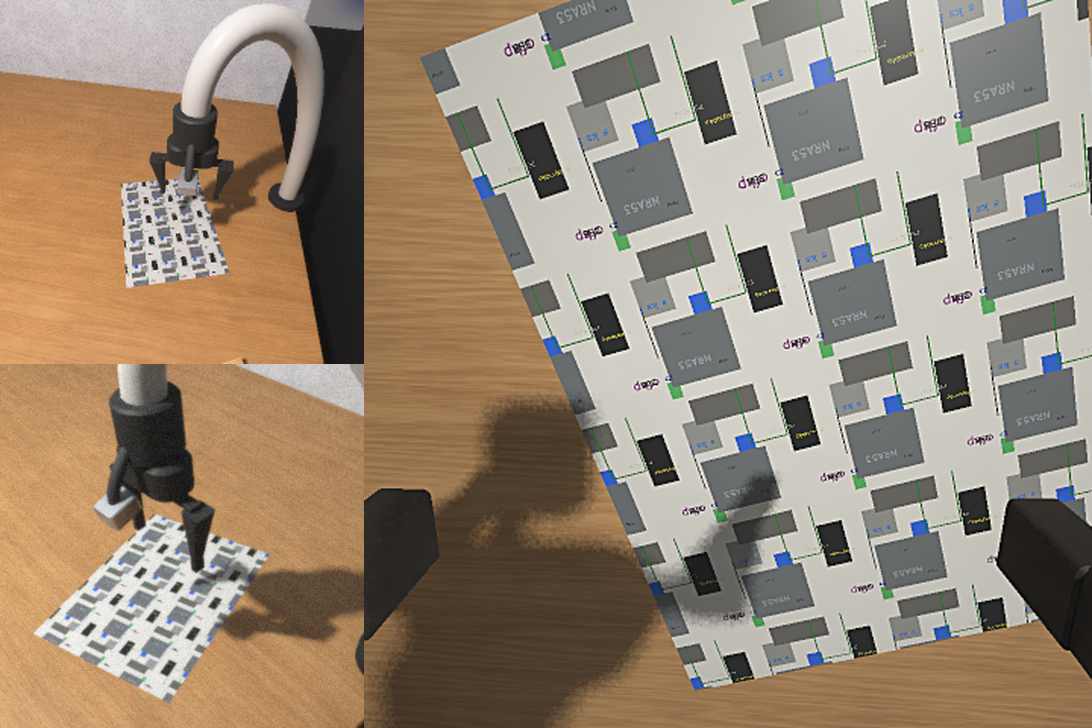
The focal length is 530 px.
Looking at this photo, would you say point <519, 525> is nearer to the camera than point <448, 70>? no
Figure out whether point <1054, 123> or point <984, 362> is nearer the camera. Point <1054, 123>, I think.
Verify: point <487, 553> has smaller depth from the camera than point <463, 280>. no
Can you tell how far point <1031, 646> is from the camera? Roughly 25.6 cm.
Roughly how far is point <984, 362> from point <463, 280> in the actual scene? The distance is about 20.3 cm.
